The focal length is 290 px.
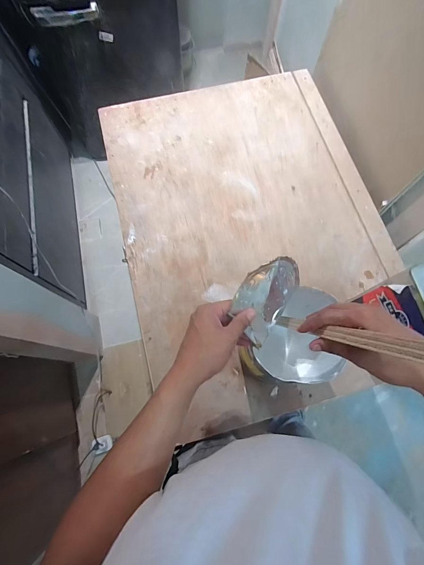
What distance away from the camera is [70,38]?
3.553 ft

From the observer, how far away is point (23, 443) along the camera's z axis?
0.850 metres

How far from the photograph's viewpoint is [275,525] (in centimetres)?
24.0

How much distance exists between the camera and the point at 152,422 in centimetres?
34.2

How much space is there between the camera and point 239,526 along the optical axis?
236 mm

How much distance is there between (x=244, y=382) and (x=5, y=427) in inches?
26.30

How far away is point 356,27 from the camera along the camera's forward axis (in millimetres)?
755

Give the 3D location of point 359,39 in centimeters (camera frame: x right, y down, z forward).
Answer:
(38.2, -62.8, 75.3)

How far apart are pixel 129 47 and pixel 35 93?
461 mm

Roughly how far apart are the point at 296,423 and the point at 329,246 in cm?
77.0

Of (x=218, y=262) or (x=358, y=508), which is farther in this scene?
(x=218, y=262)

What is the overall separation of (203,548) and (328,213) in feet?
2.427

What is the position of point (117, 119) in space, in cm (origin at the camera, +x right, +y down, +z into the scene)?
(-27.7, -47.4, 84.8)

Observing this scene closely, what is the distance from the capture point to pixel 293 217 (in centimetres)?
76.0

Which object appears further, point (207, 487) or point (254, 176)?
point (254, 176)

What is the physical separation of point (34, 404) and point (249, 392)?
28.38 inches

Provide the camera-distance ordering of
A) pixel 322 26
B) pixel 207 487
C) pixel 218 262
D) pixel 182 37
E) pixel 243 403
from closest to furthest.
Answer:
pixel 207 487 → pixel 243 403 → pixel 218 262 → pixel 322 26 → pixel 182 37

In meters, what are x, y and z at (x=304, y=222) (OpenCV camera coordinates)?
(0.240, -0.156, 0.759)

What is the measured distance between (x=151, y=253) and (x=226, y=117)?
471mm

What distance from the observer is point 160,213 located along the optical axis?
758mm

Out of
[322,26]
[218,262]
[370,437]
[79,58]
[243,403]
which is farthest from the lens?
[370,437]

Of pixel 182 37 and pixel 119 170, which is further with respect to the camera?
pixel 182 37

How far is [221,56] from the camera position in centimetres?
189.2
